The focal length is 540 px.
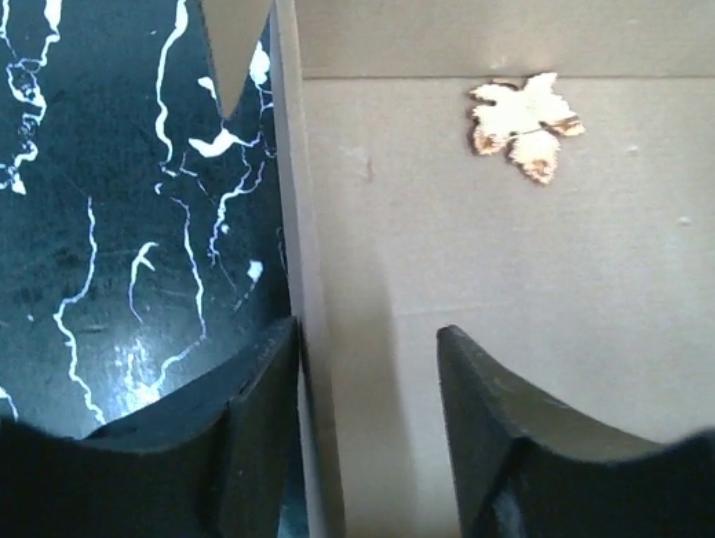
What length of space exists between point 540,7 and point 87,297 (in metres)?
0.179

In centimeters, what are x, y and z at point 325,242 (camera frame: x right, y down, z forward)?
(-1.1, -1.0, 19.6)

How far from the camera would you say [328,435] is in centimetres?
12.0

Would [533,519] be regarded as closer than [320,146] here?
Yes

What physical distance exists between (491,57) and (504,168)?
4.1 centimetres

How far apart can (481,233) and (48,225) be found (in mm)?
153

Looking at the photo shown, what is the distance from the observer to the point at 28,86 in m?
0.187

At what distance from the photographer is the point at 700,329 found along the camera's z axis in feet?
0.678

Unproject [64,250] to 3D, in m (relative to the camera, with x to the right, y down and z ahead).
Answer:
(-0.100, -0.006, 0.186)

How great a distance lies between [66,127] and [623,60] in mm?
207

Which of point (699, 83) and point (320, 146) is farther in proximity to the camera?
point (699, 83)

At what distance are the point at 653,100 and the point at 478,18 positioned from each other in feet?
0.309

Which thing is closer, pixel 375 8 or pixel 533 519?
pixel 533 519

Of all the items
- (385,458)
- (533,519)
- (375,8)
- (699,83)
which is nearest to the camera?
(533,519)

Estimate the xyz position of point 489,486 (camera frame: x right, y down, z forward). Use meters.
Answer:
(0.021, 0.034, 0.084)

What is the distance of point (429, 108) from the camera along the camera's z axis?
20.4cm

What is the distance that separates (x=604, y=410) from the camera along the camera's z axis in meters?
0.196

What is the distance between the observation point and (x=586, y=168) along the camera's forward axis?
0.209 m

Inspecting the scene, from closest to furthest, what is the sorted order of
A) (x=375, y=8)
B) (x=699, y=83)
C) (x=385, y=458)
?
(x=375, y=8)
(x=385, y=458)
(x=699, y=83)

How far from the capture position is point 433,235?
199 millimetres

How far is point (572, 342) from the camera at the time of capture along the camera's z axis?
0.199 m

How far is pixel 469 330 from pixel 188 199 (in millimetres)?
112

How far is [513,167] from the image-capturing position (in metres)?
0.206
